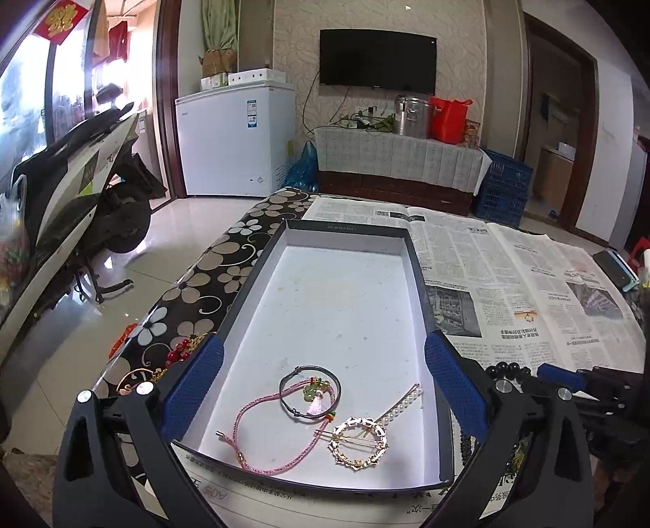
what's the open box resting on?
It's on a table covered with newspaper and a dark flower-print cloth.
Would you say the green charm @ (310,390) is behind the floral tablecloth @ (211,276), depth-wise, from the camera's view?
no
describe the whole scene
In front, black gripper jaws with blue pads reach over a white-lined box containing a pink cord, a dark hair tie with charms and some gold-toned hair accessories. The box sits on newspaper next to a dark cloth with a flower print. Behind it are a scooter on the left, a white chest freezer, a wall-mounted TV and a cloth-covered table with a metal pot and a red container on it.
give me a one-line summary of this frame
A gripper is positioned over a shallow white box with dark edges holding a few hair accessories, with a living room in the background.
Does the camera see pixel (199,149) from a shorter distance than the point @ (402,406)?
no
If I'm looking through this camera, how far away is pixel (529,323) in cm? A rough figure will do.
22 cm
